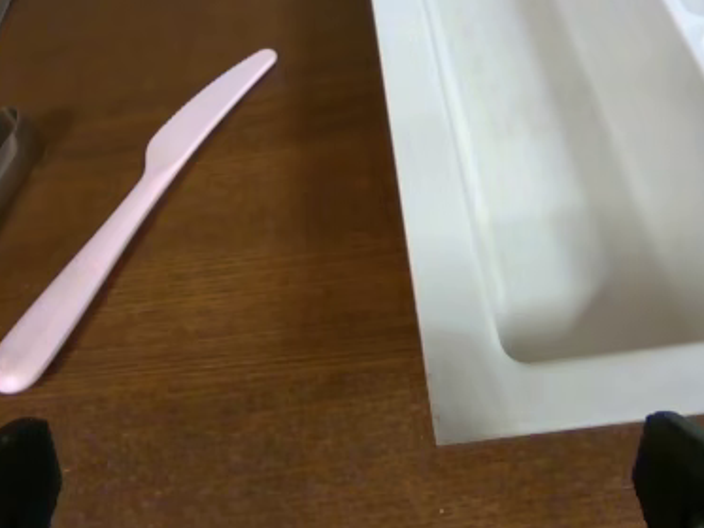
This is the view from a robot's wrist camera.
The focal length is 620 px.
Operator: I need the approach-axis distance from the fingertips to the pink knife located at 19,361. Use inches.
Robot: About 4.0 inches
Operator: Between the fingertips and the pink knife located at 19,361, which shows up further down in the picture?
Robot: The fingertips
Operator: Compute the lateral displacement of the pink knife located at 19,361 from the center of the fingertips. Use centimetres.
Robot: 11.6 centimetres to the left
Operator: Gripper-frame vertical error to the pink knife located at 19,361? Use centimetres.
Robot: 6.3 centimetres down
